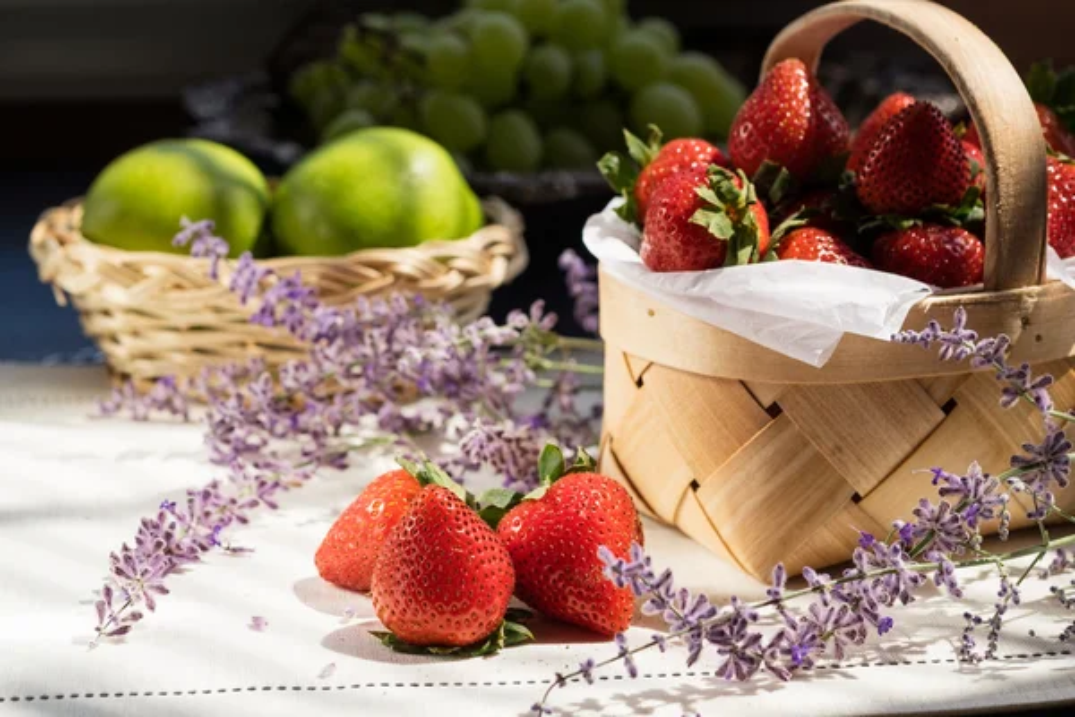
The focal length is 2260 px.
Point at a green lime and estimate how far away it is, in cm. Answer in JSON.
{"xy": [373, 196], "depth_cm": 78.8}
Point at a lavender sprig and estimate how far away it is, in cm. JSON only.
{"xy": [341, 407], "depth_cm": 73.2}
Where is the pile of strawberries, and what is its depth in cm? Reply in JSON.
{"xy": [484, 554], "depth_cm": 57.7}
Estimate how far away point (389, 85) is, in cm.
93.2
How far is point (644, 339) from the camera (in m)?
0.642
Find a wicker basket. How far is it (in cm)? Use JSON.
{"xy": [214, 318], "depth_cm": 76.7}
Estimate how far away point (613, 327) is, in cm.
65.9
